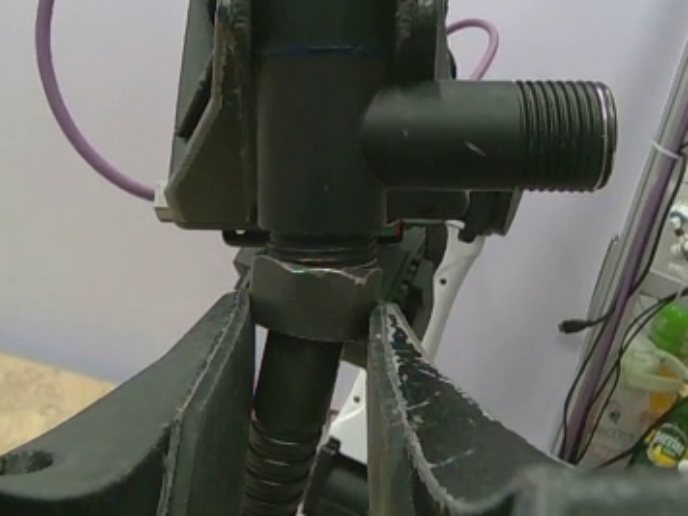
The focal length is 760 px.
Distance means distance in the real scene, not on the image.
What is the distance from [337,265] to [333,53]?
0.038 meters

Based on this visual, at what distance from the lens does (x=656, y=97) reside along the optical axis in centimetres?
79.1

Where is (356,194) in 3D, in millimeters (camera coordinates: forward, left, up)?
(133, -2, 11)

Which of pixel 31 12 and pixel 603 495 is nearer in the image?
pixel 603 495

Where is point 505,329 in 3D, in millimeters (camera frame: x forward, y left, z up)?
(890, -189, -82)

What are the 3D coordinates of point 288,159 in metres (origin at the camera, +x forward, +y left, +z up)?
(0.132, 0.010, 0.018)

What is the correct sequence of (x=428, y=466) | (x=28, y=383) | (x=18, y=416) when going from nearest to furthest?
(x=428, y=466)
(x=18, y=416)
(x=28, y=383)

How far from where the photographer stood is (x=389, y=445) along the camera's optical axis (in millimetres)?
84

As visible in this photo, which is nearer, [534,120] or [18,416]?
[534,120]

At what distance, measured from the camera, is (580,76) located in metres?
0.791

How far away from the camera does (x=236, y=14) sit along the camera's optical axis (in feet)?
0.410

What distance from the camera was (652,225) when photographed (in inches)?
31.88

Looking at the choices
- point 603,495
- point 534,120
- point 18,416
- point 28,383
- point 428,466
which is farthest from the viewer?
point 28,383

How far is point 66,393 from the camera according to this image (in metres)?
0.852

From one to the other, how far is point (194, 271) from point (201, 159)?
0.752 m

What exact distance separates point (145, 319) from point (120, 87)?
0.280 metres

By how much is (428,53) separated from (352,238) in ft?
0.116

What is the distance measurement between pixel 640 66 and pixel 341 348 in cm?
74.9

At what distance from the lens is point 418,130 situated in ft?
0.418

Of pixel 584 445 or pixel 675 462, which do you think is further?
pixel 584 445

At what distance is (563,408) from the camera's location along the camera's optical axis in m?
0.911

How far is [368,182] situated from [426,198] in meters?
0.043

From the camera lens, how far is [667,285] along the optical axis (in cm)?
85.0
